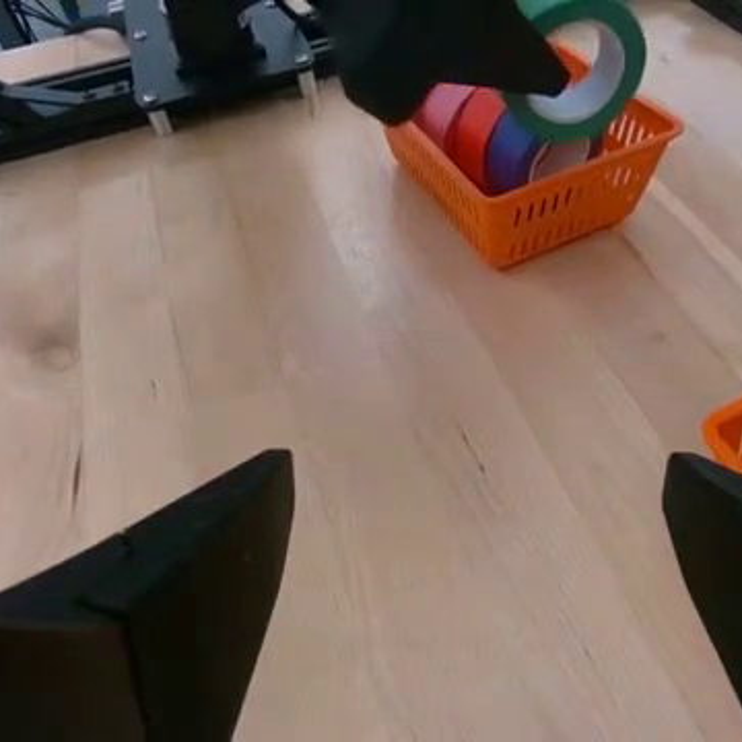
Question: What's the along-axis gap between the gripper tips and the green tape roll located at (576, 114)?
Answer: 22.4 cm

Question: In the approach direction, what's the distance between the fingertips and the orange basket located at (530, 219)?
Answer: 23.2 cm

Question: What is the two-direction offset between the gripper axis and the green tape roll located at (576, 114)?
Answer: right 5.8 cm and up 5.8 cm

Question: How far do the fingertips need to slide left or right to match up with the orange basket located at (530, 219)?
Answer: right 4.1 cm

